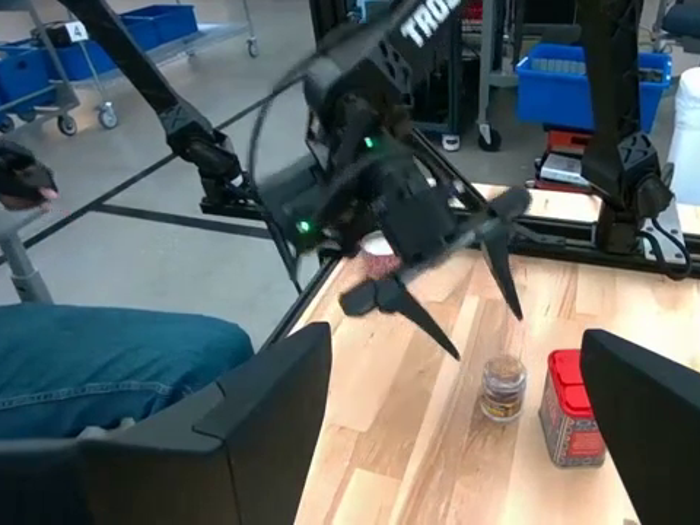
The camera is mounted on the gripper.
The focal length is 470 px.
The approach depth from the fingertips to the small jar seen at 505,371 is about 10.3 inches.
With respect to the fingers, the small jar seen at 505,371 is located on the right.
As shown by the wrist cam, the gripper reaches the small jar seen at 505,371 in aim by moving down.
